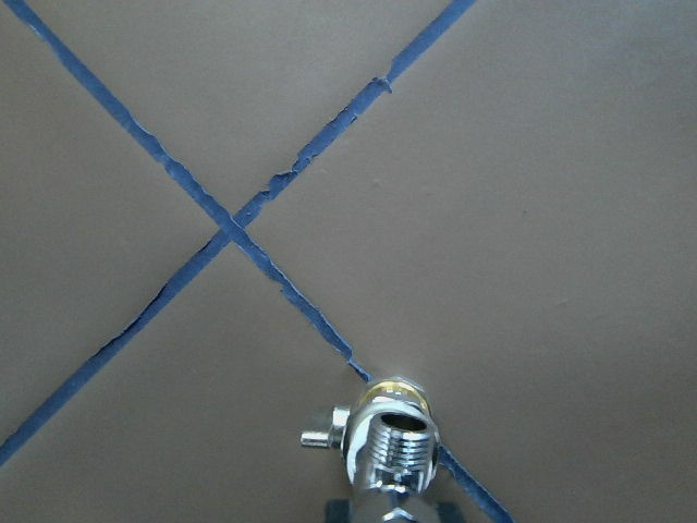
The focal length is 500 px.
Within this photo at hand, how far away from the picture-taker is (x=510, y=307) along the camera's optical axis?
0.287m

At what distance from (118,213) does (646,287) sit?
31.3 cm

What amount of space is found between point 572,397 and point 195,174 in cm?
25.5

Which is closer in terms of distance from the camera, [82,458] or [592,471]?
[592,471]

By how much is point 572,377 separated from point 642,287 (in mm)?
64

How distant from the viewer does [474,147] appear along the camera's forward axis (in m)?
0.294

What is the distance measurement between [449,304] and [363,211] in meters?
0.074

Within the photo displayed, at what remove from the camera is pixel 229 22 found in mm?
312

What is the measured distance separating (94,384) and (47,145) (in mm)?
153

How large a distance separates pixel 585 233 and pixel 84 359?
1.003 ft

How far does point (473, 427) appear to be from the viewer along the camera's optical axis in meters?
0.284

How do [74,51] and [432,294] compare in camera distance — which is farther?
[74,51]

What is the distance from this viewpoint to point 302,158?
0.303 meters

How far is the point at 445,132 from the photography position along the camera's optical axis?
0.296 m

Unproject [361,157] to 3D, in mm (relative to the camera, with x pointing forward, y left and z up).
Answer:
(300, -7, 61)

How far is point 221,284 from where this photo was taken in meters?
0.302

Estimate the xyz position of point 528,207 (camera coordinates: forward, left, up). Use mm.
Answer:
(289, -103, 30)

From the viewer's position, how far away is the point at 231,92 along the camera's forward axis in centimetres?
30.9

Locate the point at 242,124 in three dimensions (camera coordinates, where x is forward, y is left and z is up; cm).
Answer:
(30.7, 6.6, 8.2)

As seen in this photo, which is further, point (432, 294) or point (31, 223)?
point (31, 223)

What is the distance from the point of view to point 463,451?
0.284 meters
